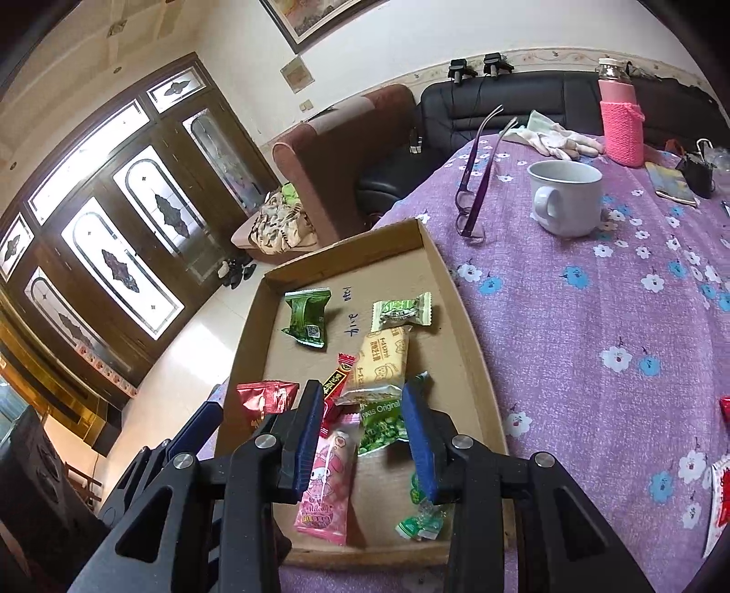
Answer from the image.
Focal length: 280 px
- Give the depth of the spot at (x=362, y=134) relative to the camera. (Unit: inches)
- Somewhere near 48.6 inches.
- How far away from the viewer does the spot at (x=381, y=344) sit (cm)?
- It's roughly 21.0 centimetres from the lens.
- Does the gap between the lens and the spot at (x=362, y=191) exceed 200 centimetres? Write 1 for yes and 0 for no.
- 0
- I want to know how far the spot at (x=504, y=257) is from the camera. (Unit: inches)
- Estimated at 10.0 inches.
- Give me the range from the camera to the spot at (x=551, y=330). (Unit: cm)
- 18.3 centimetres or so.
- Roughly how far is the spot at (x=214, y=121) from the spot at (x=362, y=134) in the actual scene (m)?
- Roughly 2.315 metres in a straight line.
